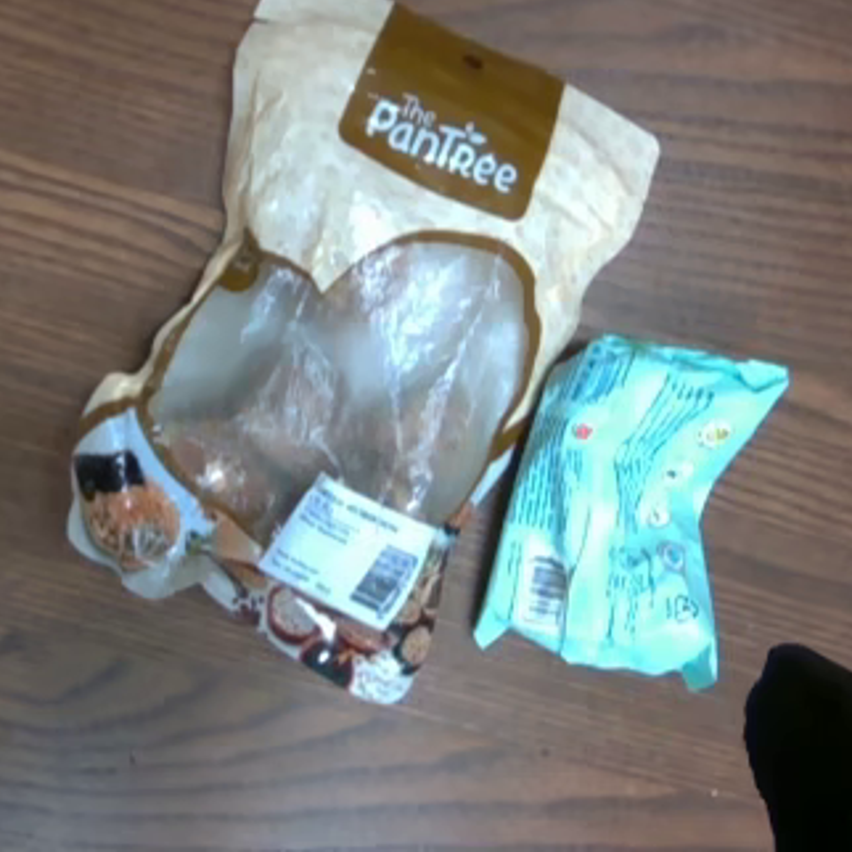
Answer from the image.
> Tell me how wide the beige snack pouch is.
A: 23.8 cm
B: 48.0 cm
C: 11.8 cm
C
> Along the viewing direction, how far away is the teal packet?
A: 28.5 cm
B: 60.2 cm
A
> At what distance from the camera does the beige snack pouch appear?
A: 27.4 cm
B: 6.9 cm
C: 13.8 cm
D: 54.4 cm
A
